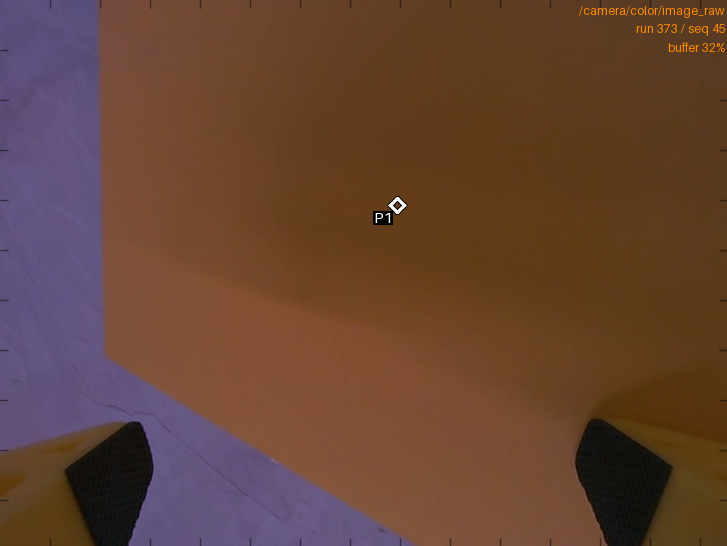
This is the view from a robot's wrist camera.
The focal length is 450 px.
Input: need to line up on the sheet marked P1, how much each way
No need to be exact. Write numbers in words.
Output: Right: one centimetre, up: four centimetres.
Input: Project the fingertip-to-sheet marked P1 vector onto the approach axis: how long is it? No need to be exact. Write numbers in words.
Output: Three centimetres.
